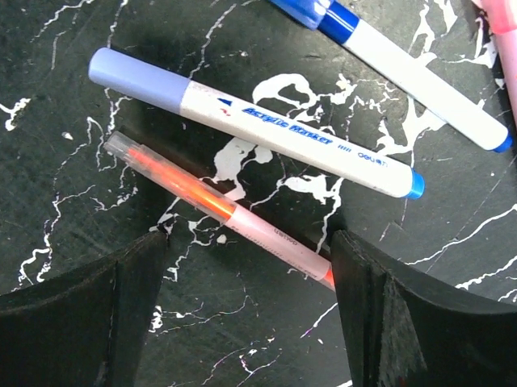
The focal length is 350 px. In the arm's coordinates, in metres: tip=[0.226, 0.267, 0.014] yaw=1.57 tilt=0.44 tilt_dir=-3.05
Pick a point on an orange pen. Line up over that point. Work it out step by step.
Orange pen: at (247, 218)
Where the gripper would land: (247, 237)
Offset right in the picture ≈ 0.001 m
Offset up in the picture ≈ 0.013 m
Picture right, in the arm's axes = (cos(yaw), sin(yaw)) = (cos(1.57), sin(1.57)) = (0.001, 1.000)
Picture up, in the arm's axes = (-sin(yaw), cos(yaw)) = (-1.000, 0.001)
Move = offset right * picture right + offset up * picture up = 0.001 * (0.001, 1.000) + 0.013 * (-1.000, 0.001) = (-0.013, 0.001) m
Goal = tip + move = (0.226, 0.267) + (-0.013, 0.001) = (0.213, 0.268) m
Distance to move = sqrt((-0.013)^2 + 0.001^2) = 0.013 m
Lined up before the move (within 0.02 m)? 0.013 < 0.02, so yes
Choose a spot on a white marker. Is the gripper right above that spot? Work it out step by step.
White marker: at (287, 137)
Where the gripper would land: (247, 237)
Offset right in the picture ≈ 0.015 m
Offset up in the picture ≈ 0.046 m
Picture right, in the arm's axes = (cos(yaw), sin(yaw)) = (cos(1.57), sin(1.57)) = (0.001, 1.000)
Picture up, in the arm's axes = (-sin(yaw), cos(yaw)) = (-1.000, 0.001)
Move = offset right * picture right + offset up * picture up = 0.015 * (0.001, 1.000) + 0.046 * (-1.000, 0.001) = (-0.046, 0.015) m
Goal = tip + move = (0.226, 0.267) + (-0.046, 0.015) = (0.180, 0.282) m
Distance to move = sqrt((-0.046)^2 + 0.015^2) = 0.048 m
Lined up (within 0.02 m)? 0.048 >= 0.02, so no
